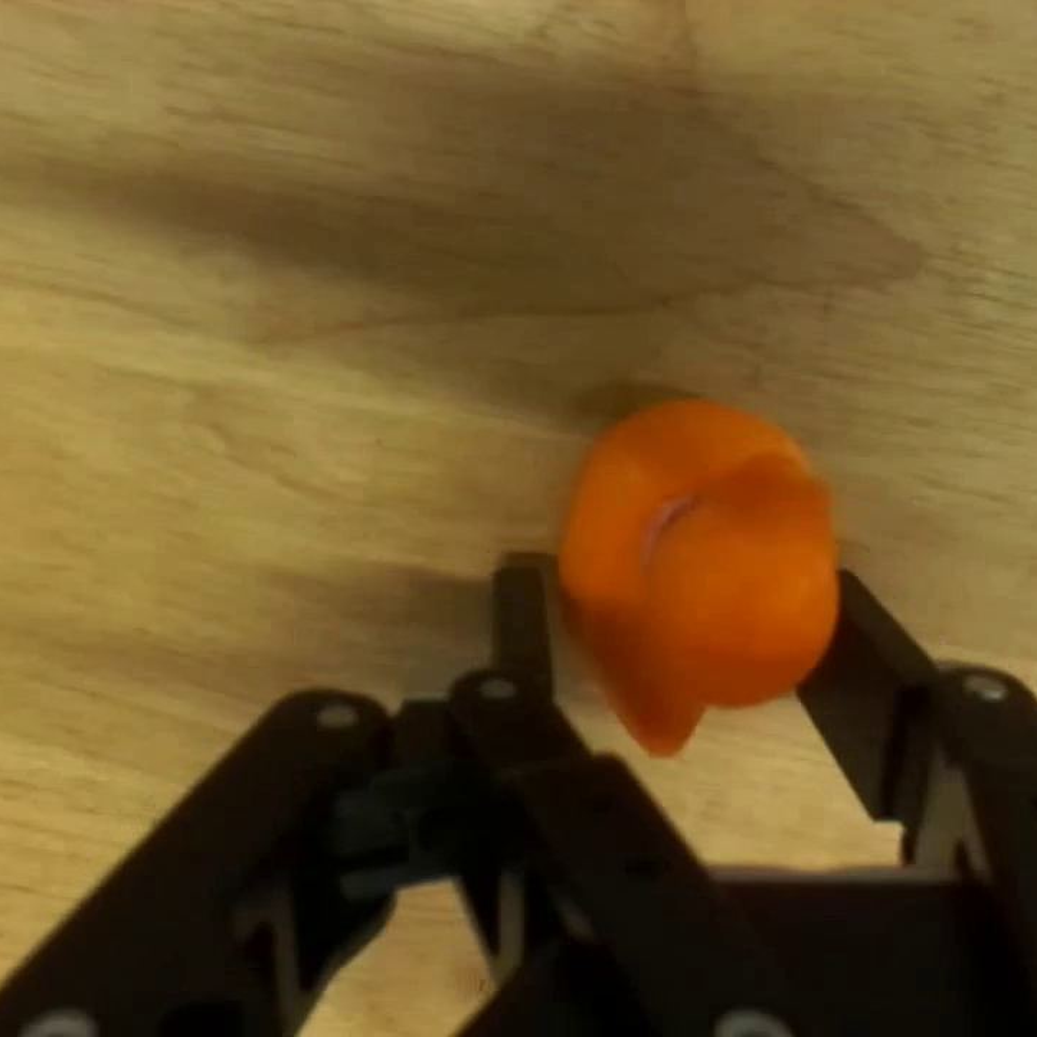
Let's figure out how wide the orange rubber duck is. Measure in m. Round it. About 0.04 meters.
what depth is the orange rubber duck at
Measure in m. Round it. About 0.14 meters.
